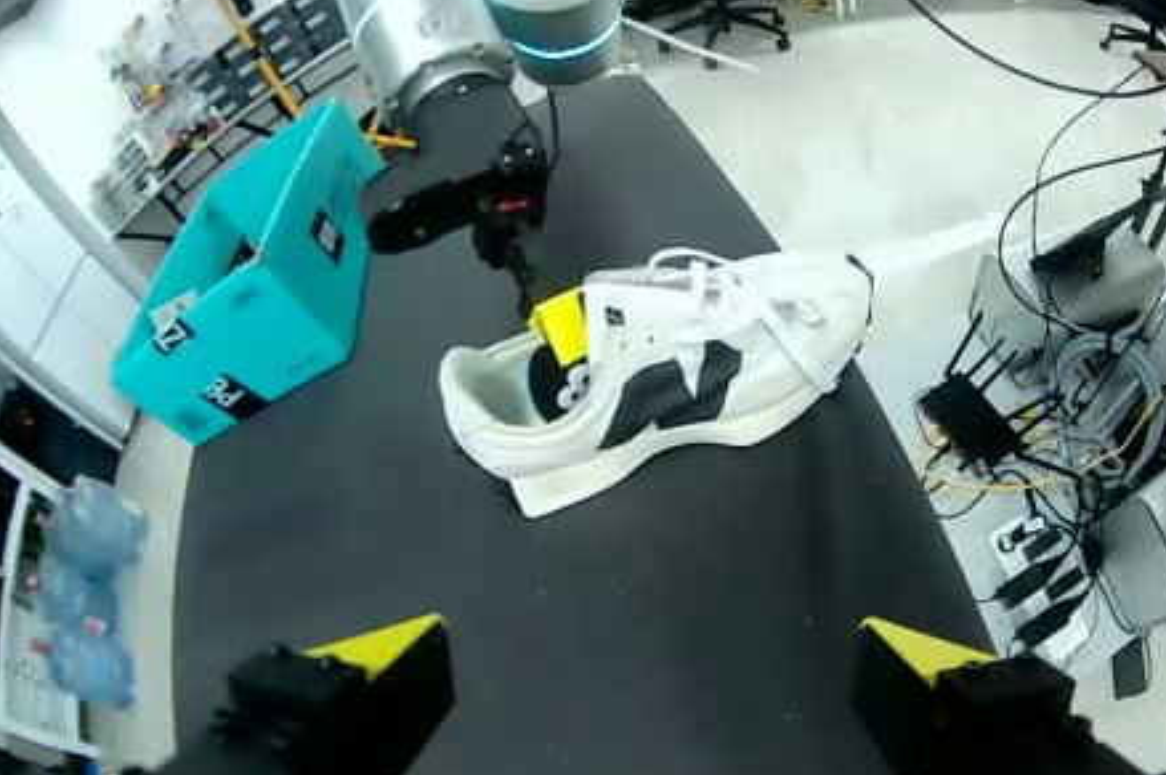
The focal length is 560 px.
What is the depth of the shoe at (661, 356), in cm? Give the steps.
Actual size ≈ 11.4 cm
Opposite edges: (632, 270), (690, 440)
Size in the image = √((690 − 632)² + (440 − 270)²) = 180 px
Distance from the camera = focal length × actual size ÷ size in the image = 560 × 11.4 ÷ 180 = 35.5 cm
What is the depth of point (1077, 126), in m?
1.471
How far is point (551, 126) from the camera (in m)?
0.650
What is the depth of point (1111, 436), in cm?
81.2
